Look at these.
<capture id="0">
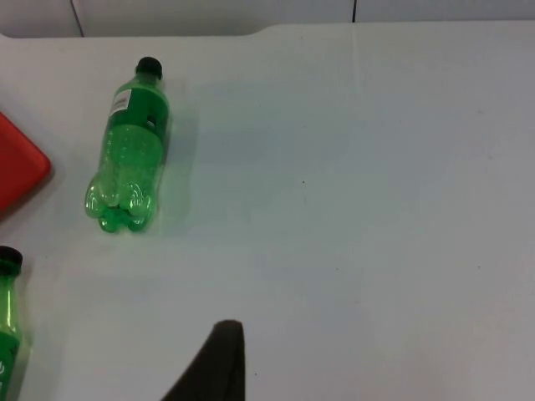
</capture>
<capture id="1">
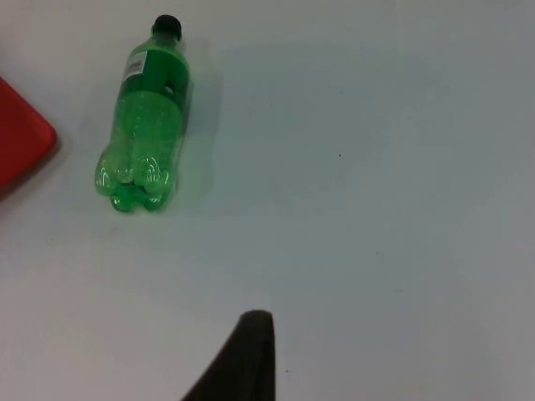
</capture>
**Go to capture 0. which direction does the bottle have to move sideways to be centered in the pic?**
right

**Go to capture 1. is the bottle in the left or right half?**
left

